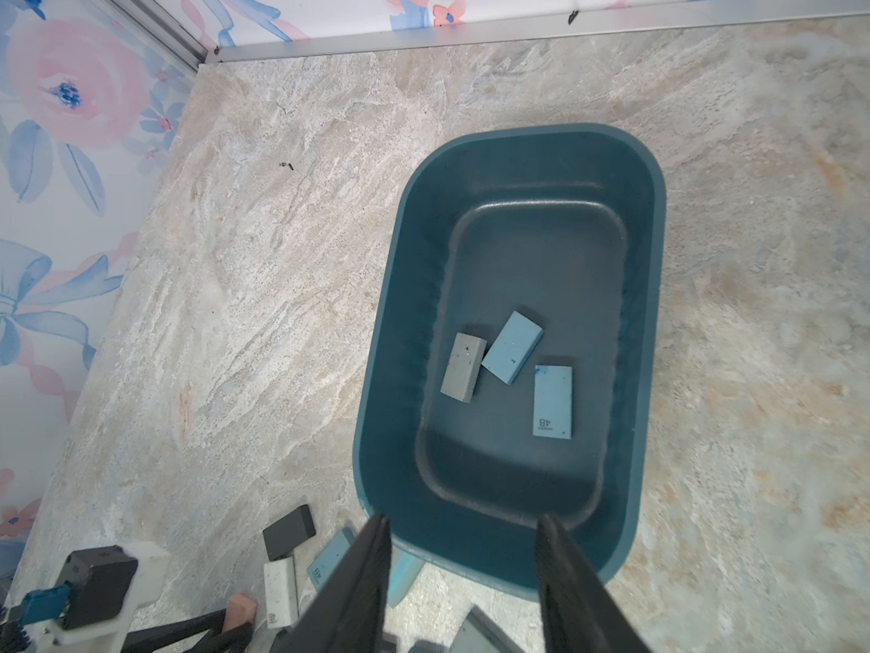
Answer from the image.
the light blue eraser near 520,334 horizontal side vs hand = right
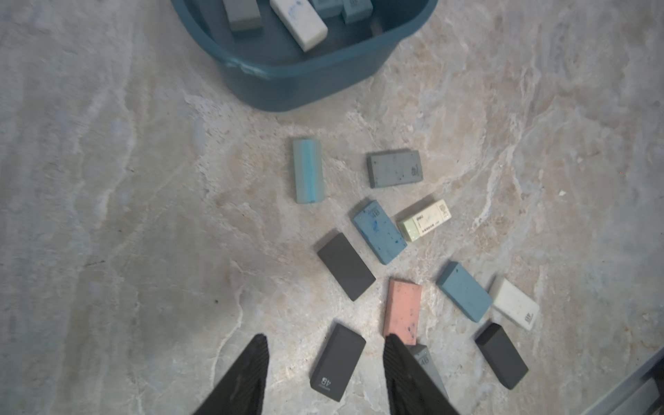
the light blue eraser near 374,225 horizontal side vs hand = right
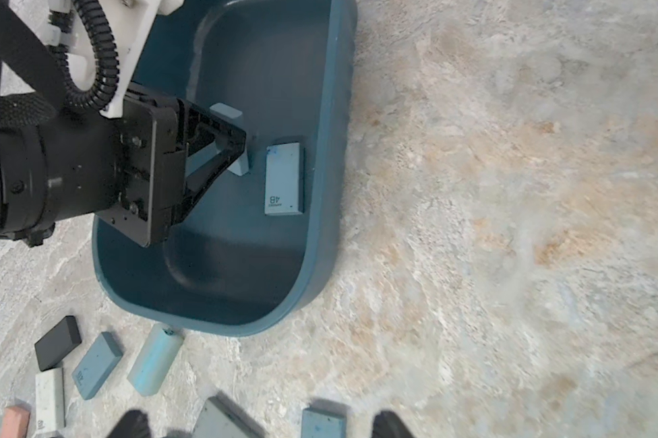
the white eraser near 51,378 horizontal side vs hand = left
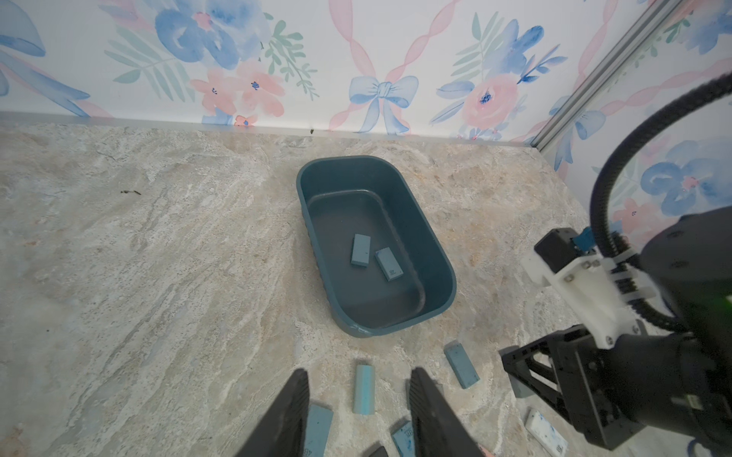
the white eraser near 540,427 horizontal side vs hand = right
